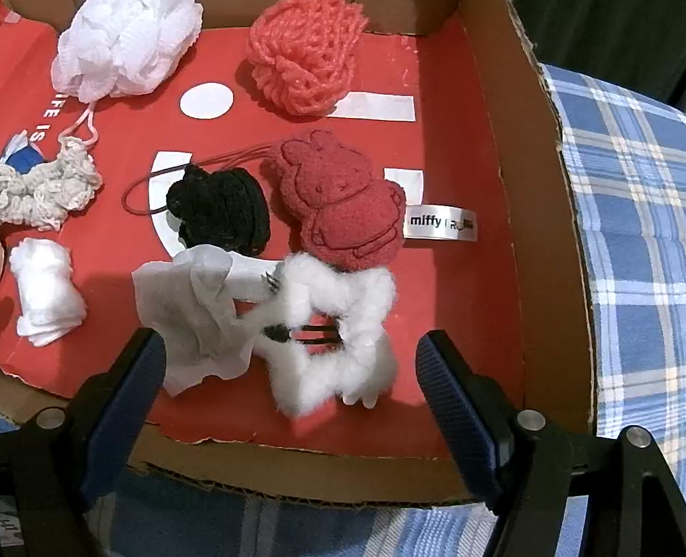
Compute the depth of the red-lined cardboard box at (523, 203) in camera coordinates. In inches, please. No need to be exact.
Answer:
5 in.
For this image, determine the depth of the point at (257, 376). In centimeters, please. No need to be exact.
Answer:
15 cm.
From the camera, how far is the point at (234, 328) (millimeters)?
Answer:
141 mm.
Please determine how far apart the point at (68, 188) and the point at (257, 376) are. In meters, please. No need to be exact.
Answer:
0.12 m.
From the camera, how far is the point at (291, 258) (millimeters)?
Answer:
159 mm.
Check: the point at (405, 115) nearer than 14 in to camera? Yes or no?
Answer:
Yes.
